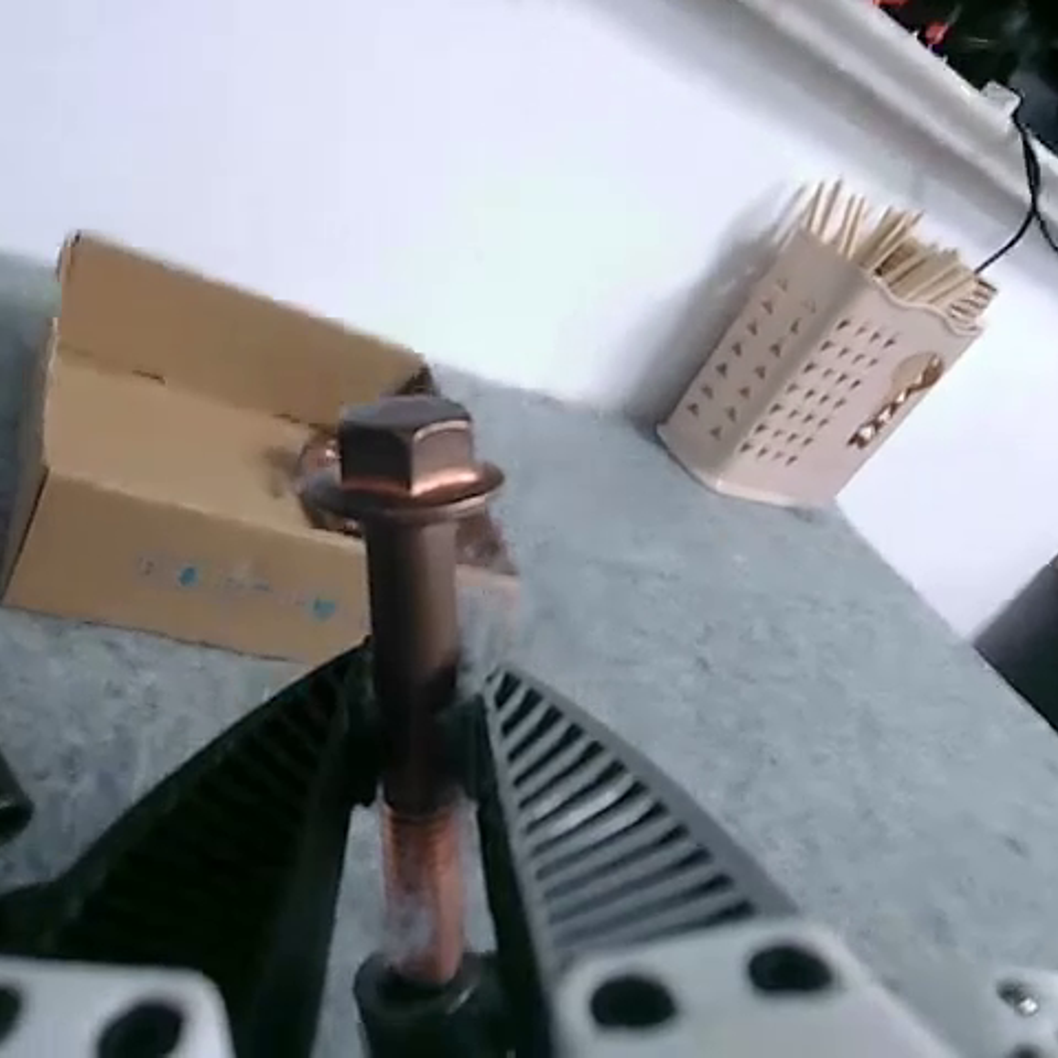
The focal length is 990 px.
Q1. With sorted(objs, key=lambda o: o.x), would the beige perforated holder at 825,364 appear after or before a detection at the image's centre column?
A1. after

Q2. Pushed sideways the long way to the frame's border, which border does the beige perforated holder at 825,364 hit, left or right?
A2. left

